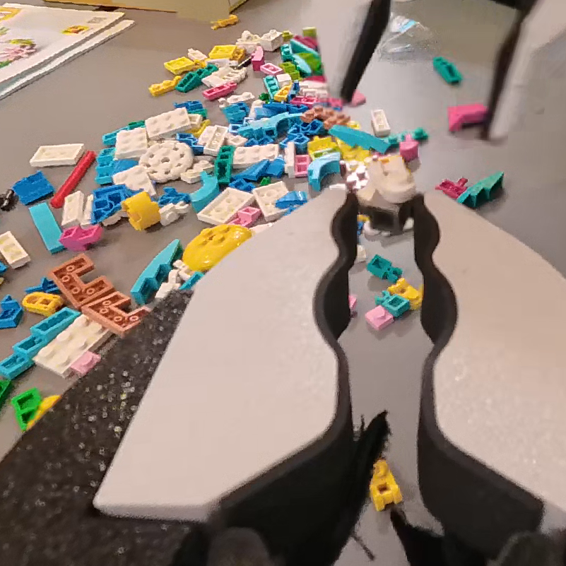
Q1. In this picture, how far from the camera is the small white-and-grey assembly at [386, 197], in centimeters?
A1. 12.9 cm.

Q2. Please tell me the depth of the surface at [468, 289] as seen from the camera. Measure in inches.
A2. 3.6 in.

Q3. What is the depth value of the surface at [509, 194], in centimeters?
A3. 26.1 cm.

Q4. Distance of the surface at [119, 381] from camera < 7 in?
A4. Yep.

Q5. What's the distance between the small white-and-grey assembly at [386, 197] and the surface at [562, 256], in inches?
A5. 5.4 in.

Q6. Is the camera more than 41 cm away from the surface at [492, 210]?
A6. Nope.

